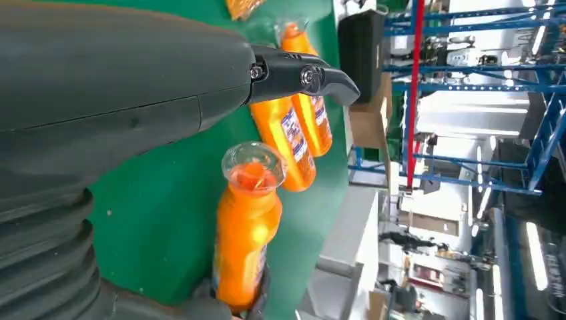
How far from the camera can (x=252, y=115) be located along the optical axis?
457 millimetres

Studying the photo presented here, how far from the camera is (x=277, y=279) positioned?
2.081 ft
